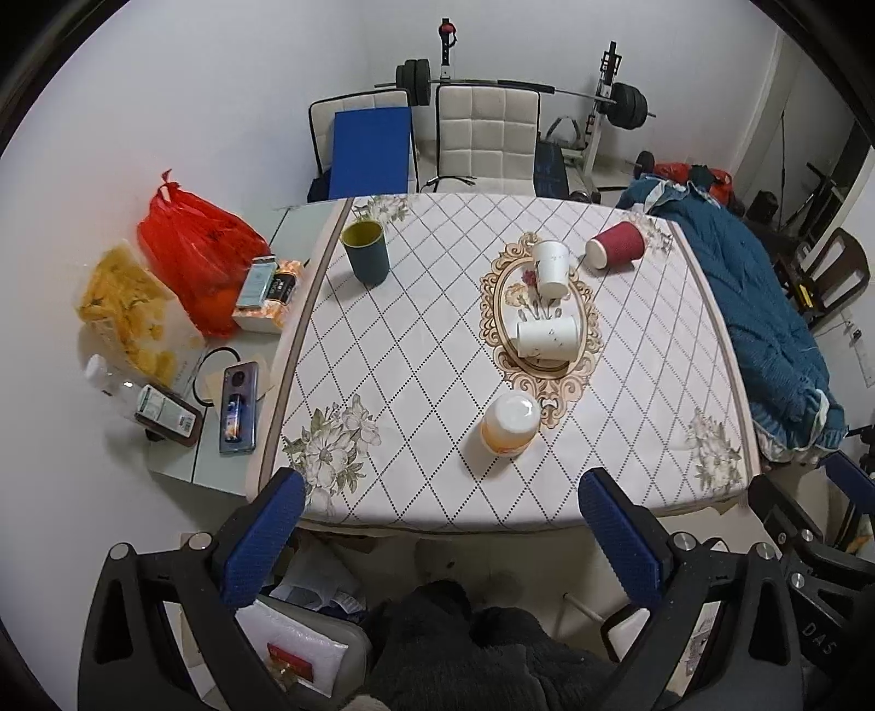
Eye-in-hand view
[request] A speaker who always confuses left and right asks for 'the right one' of the phone seen at (239, 408) and the orange cup seen at (510, 425) in this picture. Which do they actually want, the phone seen at (239, 408) or the orange cup seen at (510, 425)?
[reply] the phone
[request] Pushing the red bag seen at (192, 241) rightward: does that bring it nearer the image centre?
[reply] yes
[request] If this photo were flipped top-to-bottom, on which side would the phone seen at (239, 408) appear, left or right?
[reply] left
[request] Going from the bottom of the image toward the top, which do you get to later: the phone seen at (239, 408) or the white cup seen at (551, 268)?
[reply] the white cup
